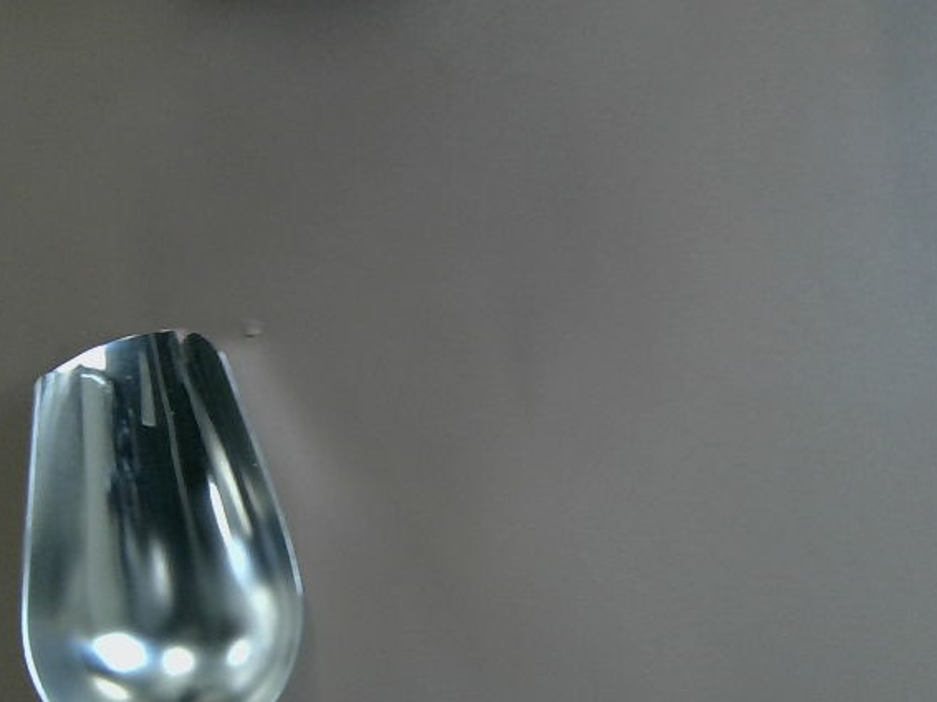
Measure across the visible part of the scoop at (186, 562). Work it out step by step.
Real size ≈ 10.1 cm
Opposite edges: (24, 562), (295, 562)
Apparent size = 295 − 24 = 271 px
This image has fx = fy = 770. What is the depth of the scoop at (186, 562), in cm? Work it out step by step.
Depth = focal length × real size / apparent size = 770 × 10.1 / 271 = 28.7 cm
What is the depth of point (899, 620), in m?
0.29
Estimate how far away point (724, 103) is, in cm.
27.6
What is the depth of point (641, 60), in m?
0.28
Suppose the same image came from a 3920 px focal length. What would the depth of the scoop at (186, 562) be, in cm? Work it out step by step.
Depth = focal length × real size / apparent size = 3920 × 10.1 / 271 = 146.1 cm
